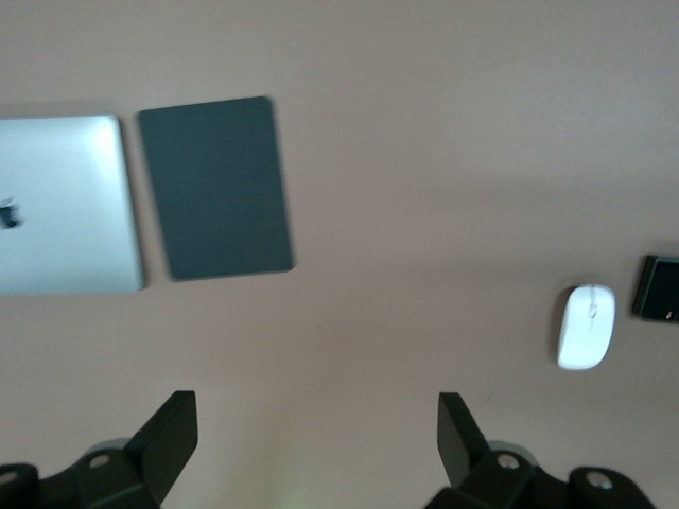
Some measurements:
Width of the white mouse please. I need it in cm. About 6 cm.
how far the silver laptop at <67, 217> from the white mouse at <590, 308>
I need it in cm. ~65 cm
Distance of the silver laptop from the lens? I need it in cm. Looks like 49 cm.
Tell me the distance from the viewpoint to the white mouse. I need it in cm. 50 cm, roughly.
